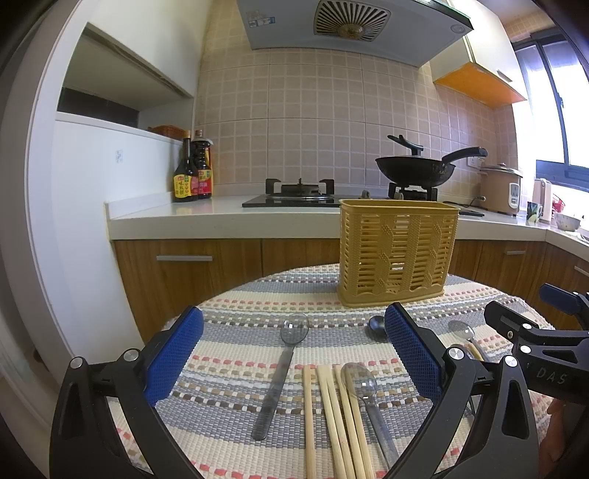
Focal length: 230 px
Question: Camera distance of the spot at 191,297? Answer in a sentence.
Answer: Its depth is about 0.489 m.

Question: Can you estimate how far the spot at 161,134 is from the spot at 123,133? Tell me briefly.
Answer: Around 0.309 m.

Question: Now determine: the spot at 123,133 or the spot at 161,134, which is farther from the camera? Answer in a sentence.
Answer: The spot at 161,134 is the farther one.

Question: How far is the spot at 277,134 from me, looking through this camera? Tell me briefly.
Answer: Roughly 0.921 m.

Question: Need depth of the spot at 127,334 from the camera. Tell me briefly.
Answer: 0.472 m.

